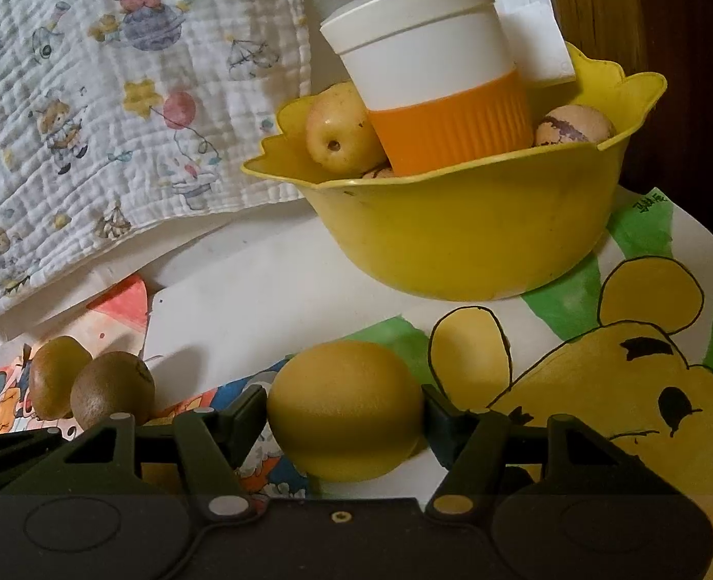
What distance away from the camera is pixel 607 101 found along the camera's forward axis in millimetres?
160

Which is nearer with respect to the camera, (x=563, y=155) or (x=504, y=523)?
(x=504, y=523)

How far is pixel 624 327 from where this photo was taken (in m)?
0.150

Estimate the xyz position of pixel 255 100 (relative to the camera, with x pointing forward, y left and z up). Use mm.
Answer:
(229, 67, 128)

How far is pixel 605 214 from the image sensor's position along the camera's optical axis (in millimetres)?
151

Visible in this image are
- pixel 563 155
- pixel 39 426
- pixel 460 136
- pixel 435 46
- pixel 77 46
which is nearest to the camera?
pixel 563 155

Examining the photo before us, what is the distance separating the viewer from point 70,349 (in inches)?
9.27

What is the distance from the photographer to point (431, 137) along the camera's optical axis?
153mm

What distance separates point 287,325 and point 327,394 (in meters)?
0.124

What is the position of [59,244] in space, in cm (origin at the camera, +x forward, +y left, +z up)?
(24.8, 24.7, 4.0)

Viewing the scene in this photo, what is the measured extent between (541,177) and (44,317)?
1.363 ft

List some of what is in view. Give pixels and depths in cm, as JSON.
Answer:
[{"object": "round yellow fruit", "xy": [343, 395], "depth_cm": 11.2}, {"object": "yellow bowl", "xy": [466, 236], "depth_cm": 13.8}, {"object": "pale yellow fruit", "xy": [338, 134], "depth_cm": 19.8}]

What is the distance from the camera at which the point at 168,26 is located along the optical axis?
0.180 meters

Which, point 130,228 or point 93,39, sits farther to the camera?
point 130,228

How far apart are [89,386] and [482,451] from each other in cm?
21.9

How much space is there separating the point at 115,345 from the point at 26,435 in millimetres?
170

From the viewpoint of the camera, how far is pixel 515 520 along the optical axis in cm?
4.8

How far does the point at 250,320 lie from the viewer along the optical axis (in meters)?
0.249
